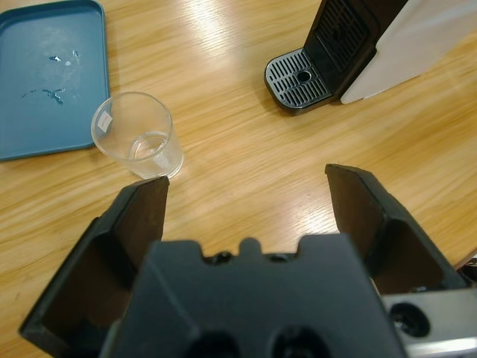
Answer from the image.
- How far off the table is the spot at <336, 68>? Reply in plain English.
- It's 54mm up.
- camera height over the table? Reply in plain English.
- The camera is at 281mm.
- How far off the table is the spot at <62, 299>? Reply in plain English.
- Its height is 214mm.
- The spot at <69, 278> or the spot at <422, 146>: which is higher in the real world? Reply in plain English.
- The spot at <69, 278> is higher.
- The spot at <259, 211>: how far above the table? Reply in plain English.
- Its height is 0mm.
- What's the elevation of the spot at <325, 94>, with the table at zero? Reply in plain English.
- Its height is 25mm.
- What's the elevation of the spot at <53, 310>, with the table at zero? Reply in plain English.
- Its height is 217mm.
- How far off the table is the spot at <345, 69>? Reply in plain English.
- Its height is 64mm.
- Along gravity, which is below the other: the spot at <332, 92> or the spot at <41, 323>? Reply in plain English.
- The spot at <332, 92> is lower.
